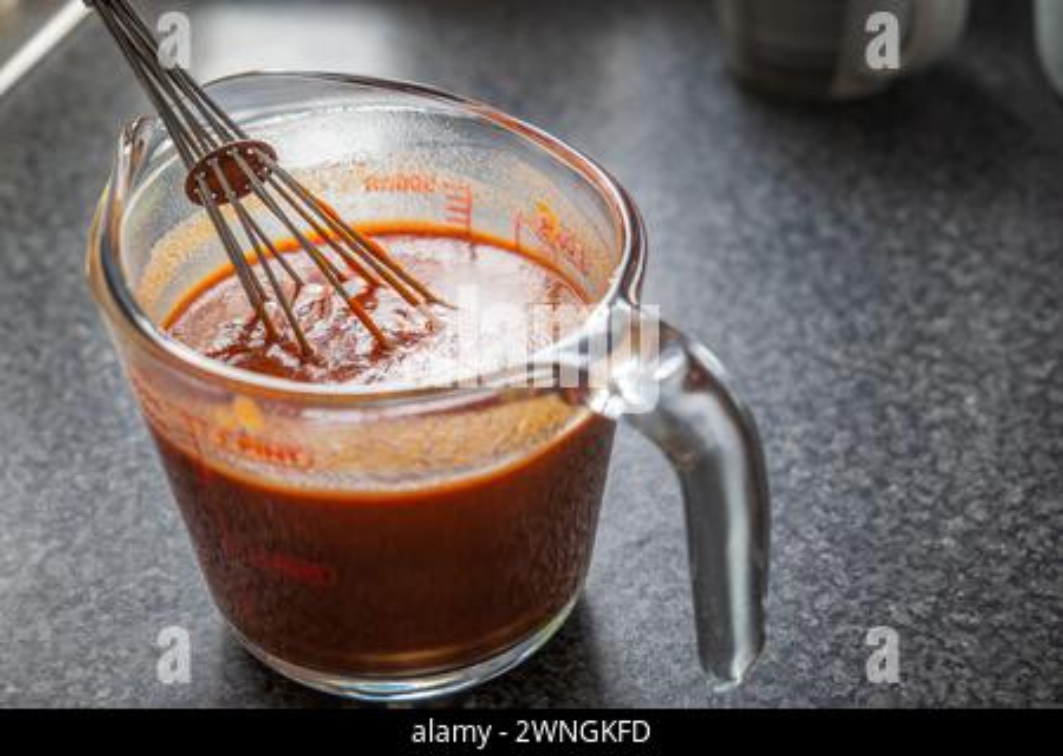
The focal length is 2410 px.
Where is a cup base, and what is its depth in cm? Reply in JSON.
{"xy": [414, 681], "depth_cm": 54.4}
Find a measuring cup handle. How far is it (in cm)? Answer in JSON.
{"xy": [709, 490], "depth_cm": 50.4}
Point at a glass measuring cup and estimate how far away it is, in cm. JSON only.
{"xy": [424, 466], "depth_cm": 50.2}
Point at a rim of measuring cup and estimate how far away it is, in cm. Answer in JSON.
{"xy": [367, 393], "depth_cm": 48.7}
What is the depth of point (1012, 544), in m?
0.601
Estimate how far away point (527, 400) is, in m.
0.496
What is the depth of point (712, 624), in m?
0.520
